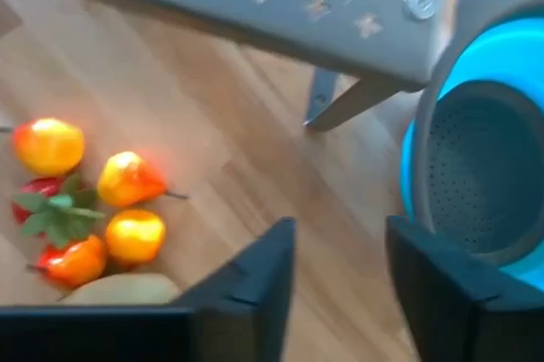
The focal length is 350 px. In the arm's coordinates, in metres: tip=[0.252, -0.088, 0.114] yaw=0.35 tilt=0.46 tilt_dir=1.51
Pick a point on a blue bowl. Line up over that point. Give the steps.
Blue bowl: pixel (522, 159)
Going straight down, the gripper lands at: (293, 208)
Gap right in the image ≈ 0.179 m
Gap up in the image ≈ 0.037 m
Image right, in the arm's axes = (cos(yaw), sin(yaw)) = (cos(0.35), sin(0.35)) = (0.939, 0.343)
Image up, in the arm's axes = (-sin(yaw), cos(yaw)) = (-0.343, 0.939)
Move = gap right * image right + gap up * image up = 0.179 * (0.939, 0.343) + 0.037 * (-0.343, 0.939) = (0.155, 0.096) m
Target = tip + move = (0.252, -0.088) + (0.155, 0.096) = (0.407, 0.008) m
Length of the move = sqrt(0.155^2 + 0.096^2) = 0.182 m
Lined up to begin with (within 0.02 m)? 0.182 >= 0.02, so no
